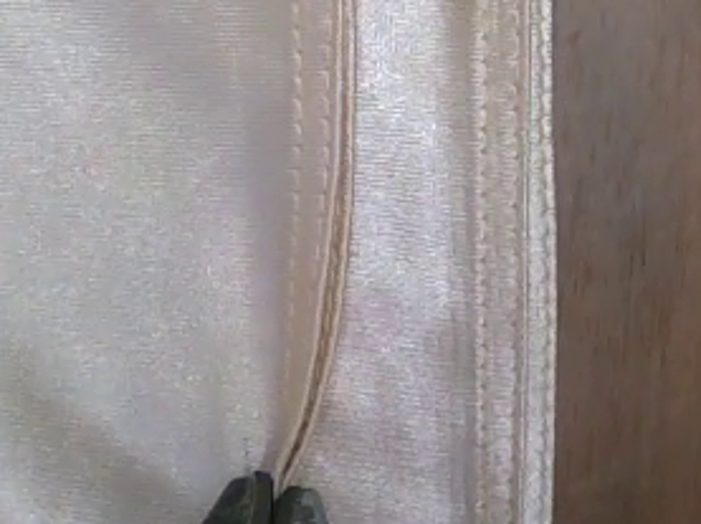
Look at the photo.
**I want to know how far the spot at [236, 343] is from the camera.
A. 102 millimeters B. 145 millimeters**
B

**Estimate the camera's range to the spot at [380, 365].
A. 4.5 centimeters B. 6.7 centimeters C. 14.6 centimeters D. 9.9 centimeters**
C

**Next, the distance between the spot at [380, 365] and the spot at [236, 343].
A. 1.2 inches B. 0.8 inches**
B

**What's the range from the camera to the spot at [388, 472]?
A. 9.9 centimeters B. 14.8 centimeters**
B

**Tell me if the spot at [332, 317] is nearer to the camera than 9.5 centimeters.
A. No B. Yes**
A

